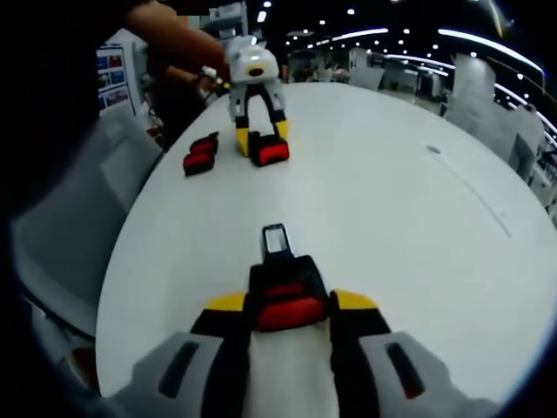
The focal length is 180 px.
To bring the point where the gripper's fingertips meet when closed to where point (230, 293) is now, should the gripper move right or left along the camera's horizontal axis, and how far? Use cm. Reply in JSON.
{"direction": "left", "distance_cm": 4.8}

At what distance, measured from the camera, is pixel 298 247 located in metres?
0.160

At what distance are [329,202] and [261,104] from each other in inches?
25.43

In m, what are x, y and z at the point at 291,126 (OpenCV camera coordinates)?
(0.016, -0.202, 0.395)

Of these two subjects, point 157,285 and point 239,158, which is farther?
point 239,158

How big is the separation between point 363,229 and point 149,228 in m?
0.254

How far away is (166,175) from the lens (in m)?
0.288

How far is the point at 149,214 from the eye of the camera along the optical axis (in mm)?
211

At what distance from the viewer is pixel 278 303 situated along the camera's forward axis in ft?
0.312

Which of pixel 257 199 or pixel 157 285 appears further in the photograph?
pixel 257 199

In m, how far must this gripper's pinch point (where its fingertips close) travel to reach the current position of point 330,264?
0.043

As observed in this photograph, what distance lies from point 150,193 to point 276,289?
0.916 feet

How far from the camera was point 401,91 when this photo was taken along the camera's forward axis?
12.177 ft

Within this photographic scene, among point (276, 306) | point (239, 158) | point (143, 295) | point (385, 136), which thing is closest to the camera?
point (276, 306)

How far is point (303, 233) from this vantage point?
0.170 m

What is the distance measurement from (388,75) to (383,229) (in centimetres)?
628.5

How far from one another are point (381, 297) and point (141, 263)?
9.38 inches

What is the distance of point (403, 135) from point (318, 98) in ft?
1.533

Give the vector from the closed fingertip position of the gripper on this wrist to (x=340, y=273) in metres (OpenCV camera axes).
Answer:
(0.041, -0.014, 0.013)

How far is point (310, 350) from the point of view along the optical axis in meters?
0.097

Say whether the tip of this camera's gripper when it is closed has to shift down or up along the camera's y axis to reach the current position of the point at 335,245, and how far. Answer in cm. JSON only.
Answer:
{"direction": "up", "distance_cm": 3.3}

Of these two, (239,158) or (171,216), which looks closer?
(171,216)

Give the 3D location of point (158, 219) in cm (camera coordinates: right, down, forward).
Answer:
(-16.8, 0.8, 20.3)

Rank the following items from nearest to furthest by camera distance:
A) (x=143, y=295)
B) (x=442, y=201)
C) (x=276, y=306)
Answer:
(x=276, y=306)
(x=143, y=295)
(x=442, y=201)

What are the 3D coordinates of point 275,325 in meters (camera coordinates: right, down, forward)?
(-0.006, 0.066, 0.094)

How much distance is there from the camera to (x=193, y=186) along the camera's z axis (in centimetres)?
24.7

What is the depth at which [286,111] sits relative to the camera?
517 millimetres
